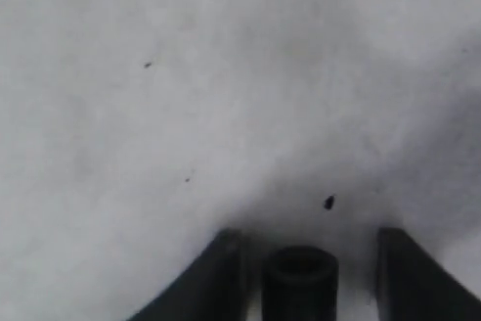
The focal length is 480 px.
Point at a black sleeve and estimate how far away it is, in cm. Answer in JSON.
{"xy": [299, 309], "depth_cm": 10.5}
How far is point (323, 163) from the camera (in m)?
0.117
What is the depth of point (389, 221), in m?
0.120
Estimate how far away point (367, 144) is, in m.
0.116
